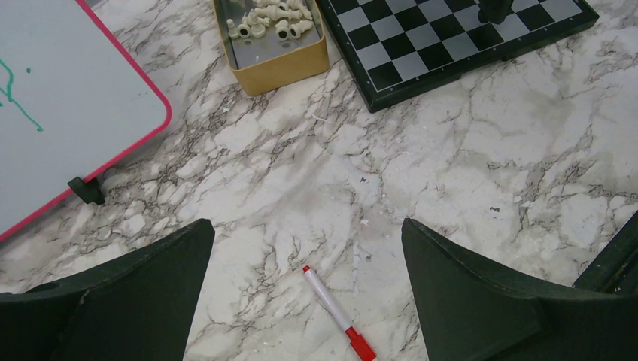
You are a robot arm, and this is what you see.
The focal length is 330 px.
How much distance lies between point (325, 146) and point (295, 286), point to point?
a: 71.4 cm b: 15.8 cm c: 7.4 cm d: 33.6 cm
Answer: b
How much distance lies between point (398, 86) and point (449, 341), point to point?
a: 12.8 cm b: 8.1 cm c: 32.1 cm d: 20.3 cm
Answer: c
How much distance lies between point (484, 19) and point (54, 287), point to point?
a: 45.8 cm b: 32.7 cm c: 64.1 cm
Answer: a
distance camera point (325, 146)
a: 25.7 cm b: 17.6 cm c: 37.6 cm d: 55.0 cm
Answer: c
